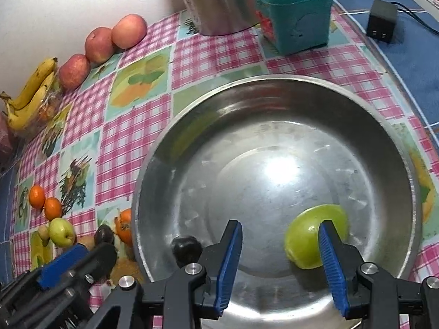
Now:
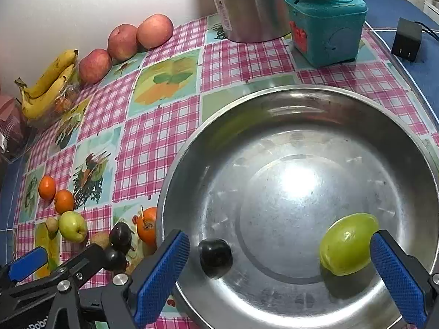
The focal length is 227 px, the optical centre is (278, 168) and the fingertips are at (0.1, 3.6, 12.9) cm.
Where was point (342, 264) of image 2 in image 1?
[305, 257]
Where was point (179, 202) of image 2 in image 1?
[152, 202]
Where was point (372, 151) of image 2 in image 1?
[341, 139]
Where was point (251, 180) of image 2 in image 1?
[220, 175]
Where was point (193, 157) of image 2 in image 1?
[162, 157]
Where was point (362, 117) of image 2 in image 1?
[328, 104]
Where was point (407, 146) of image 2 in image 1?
[376, 132]
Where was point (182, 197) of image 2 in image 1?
[154, 197]
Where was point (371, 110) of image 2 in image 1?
[337, 96]
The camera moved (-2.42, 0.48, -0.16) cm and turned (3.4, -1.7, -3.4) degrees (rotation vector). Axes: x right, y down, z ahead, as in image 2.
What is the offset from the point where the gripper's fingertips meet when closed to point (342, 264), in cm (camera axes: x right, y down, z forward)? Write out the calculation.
In image 1: (305, 257)
Lens distortion: too large to triangulate
Depth ≈ 13.7 cm
Right of the camera ≈ 4.3 cm
Down from the camera ≈ 6.4 cm
Offset = (right, down, depth) − fingertips = (4.3, 6.4, 13.7) − (0.1, 3.6, 12.9) = (4.2, 2.8, 0.8) cm
Between the fingers? no
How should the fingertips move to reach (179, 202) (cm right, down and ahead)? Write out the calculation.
In image 1: (152, 202)
Lens distortion: too large to triangulate
Depth ≈ 18.2 cm
Right of the camera ≈ -8.5 cm
Down from the camera ≈ 3.0 cm
Offset = (right, down, depth) − fingertips = (-8.5, 3.0, 18.2) − (0.1, 3.6, 12.9) = (-8.6, -0.6, 5.3) cm
Between the fingers? no
